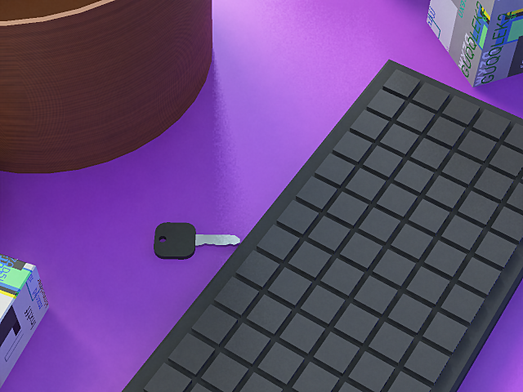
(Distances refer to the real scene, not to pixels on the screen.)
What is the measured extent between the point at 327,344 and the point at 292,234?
0.213ft

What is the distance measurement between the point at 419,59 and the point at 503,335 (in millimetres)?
193

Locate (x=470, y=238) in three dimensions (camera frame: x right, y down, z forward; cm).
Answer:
(10.7, 2.2, 50.9)

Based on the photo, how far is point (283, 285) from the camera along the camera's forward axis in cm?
49.1

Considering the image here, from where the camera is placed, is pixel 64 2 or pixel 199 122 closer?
pixel 199 122

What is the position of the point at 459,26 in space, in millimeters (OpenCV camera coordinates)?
(117, -100, 587)

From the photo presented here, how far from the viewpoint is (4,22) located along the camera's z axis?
46.2 centimetres

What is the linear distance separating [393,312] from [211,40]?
209 millimetres

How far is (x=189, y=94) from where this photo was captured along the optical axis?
0.577 meters

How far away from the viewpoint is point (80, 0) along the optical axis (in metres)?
0.634

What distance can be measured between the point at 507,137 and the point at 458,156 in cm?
3.2

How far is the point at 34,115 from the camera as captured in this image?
0.514 meters

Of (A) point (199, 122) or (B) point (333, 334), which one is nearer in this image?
(B) point (333, 334)

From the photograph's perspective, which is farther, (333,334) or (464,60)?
(464,60)

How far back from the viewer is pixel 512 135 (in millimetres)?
550

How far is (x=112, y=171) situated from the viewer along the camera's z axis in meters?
0.555

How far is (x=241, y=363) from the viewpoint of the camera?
0.469 metres
